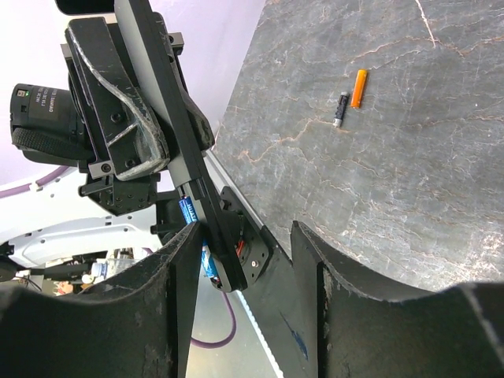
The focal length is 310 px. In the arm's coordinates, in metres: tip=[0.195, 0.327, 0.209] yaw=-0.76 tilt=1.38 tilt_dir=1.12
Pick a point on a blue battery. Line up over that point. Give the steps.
Blue battery: pixel (186, 204)
Spot straight below the gripper: (246, 227)
Error right in the image ≈ -0.017 m
Error up in the image ≈ 0.012 m
Image right, in the arm's axes = (cos(yaw), sin(yaw)) = (cos(-0.76), sin(-0.76)) = (0.725, -0.689)
Image up, in the arm's axes = (-sin(yaw), cos(yaw)) = (0.689, 0.725)
Move = error right × image right + error up × image up = -0.017 × (0.725, -0.689) + 0.012 × (0.689, 0.725) = (-0.004, 0.020) m
Target = tip + move = (0.195, 0.327) + (-0.004, 0.020) = (0.191, 0.347) m
Distance to move = √((-0.004)² + 0.020²) = 0.02040 m
Already lined up (within 0.02 m)? 0.02040 ≥ 0.02, so no
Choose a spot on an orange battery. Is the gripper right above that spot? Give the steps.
Orange battery: pixel (357, 94)
Spot straight below the gripper: (246, 227)
Error right in the image ≈ -0.056 m (measured parallel to the ground, though from here the point appears right of the landing spot)
Error up in the image ≈ 0.185 m
Image right, in the arm's axes = (cos(yaw), sin(yaw)) = (cos(-0.76), sin(-0.76)) = (0.725, -0.689)
Image up, in the arm's axes = (-sin(yaw), cos(yaw)) = (0.689, 0.725)
Move = error right × image right + error up × image up = -0.056 × (0.725, -0.689) + 0.185 × (0.689, 0.725) = (0.087, 0.173) m
Target = tip + move = (0.195, 0.327) + (0.087, 0.173) = (0.282, 0.500) m
Distance to move = √(0.087² + 0.173²) = 0.194 m
Lined up (within 0.02 m)? 0.194 ≥ 0.02, so no
